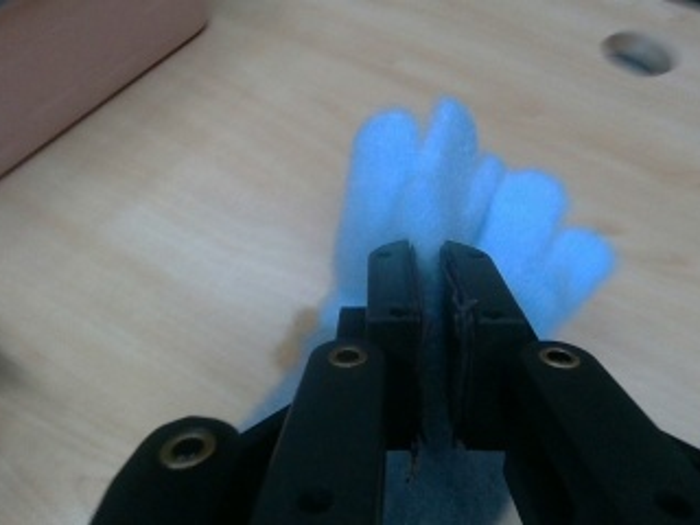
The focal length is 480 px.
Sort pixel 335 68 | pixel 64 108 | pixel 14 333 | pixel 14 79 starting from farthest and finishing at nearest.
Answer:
1. pixel 335 68
2. pixel 64 108
3. pixel 14 79
4. pixel 14 333

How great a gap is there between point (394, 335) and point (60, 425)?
17.5 centimetres

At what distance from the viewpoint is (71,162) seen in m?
0.262

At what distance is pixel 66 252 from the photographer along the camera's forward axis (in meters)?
0.233

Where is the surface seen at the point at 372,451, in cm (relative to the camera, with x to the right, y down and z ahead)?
(0.3, 2.1, 5.3)

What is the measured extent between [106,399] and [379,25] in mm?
286

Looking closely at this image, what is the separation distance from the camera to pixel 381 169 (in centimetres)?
12.0

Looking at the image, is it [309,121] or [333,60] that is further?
[333,60]

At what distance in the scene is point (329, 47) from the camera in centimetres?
31.8

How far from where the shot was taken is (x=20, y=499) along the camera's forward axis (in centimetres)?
17.8

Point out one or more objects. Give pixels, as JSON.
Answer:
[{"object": "light blue glove", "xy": [462, 206]}]

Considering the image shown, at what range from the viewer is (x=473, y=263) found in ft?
0.300

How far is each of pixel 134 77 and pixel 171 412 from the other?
0.676 feet

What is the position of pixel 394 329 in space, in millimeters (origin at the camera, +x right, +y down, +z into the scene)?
(7, 11, 75)

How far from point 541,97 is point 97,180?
264mm

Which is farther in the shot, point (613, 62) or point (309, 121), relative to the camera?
point (613, 62)

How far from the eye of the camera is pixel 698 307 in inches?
8.56

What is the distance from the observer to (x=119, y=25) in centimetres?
26.5
